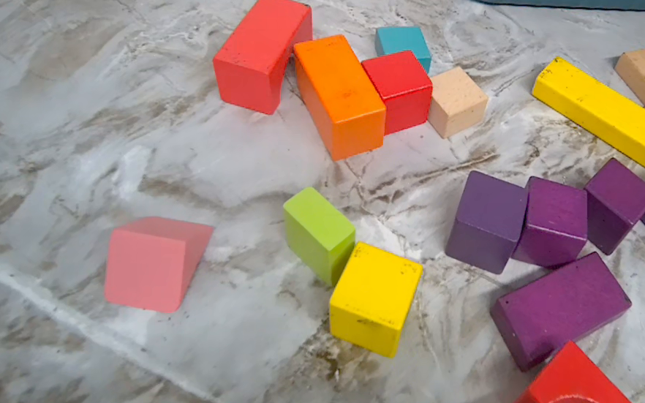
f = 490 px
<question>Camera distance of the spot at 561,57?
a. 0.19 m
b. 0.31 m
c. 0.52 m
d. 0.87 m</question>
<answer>b</answer>
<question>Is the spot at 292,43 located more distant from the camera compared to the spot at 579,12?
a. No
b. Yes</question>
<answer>a</answer>
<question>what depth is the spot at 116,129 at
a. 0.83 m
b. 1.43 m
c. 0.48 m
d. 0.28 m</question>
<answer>d</answer>
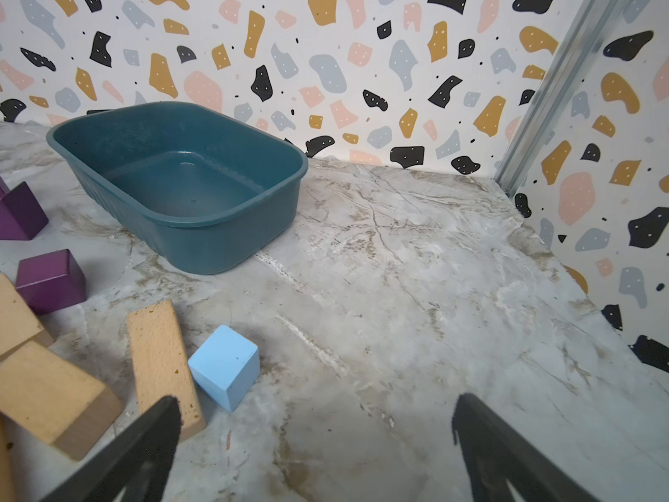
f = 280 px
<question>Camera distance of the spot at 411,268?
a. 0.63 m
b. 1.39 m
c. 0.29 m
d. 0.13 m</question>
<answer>c</answer>
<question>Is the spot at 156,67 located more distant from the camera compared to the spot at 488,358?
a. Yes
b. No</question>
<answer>a</answer>
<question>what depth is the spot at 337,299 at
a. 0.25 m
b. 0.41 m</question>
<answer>a</answer>
